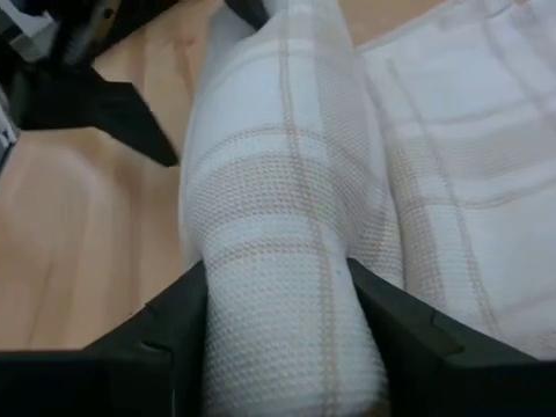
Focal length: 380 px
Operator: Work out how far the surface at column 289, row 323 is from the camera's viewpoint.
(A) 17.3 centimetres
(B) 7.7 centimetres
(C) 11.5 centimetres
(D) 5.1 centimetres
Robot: B
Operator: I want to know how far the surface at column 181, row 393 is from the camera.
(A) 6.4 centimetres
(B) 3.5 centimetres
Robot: A
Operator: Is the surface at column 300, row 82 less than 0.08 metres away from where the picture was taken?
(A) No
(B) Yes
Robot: A
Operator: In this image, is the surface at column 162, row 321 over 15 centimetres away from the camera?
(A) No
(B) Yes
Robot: A
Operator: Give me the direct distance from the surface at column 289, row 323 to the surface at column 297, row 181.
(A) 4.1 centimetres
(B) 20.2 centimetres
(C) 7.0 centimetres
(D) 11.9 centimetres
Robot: A
